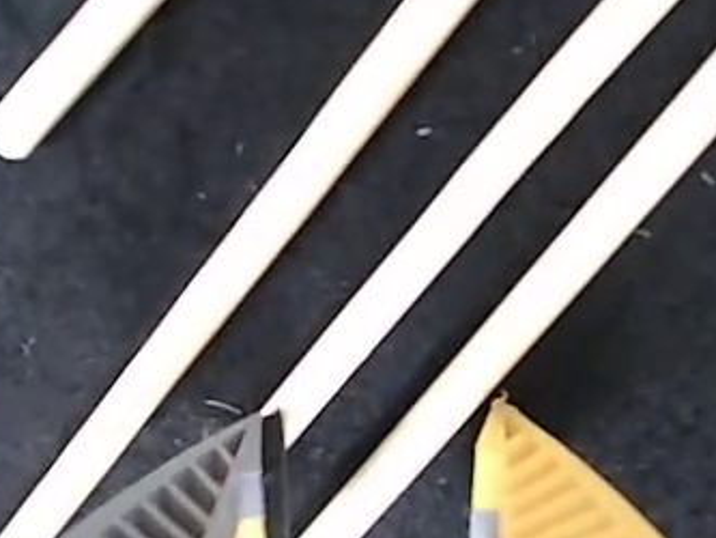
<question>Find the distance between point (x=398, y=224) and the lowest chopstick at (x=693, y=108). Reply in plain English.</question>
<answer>Best guess: 3.3cm.</answer>
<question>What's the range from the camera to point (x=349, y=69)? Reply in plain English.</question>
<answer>Depth: 10.5cm.</answer>
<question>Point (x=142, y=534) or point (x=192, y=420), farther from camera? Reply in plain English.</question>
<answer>Point (x=192, y=420) is farther.</answer>
